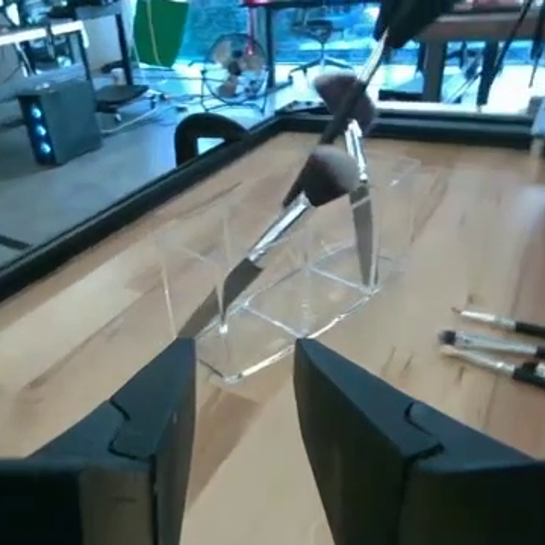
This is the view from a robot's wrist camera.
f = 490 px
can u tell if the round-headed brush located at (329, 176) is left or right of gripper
right
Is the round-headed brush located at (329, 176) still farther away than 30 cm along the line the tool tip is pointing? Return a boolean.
false
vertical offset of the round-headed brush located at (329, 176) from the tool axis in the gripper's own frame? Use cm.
Estimate: 1.8 cm up.
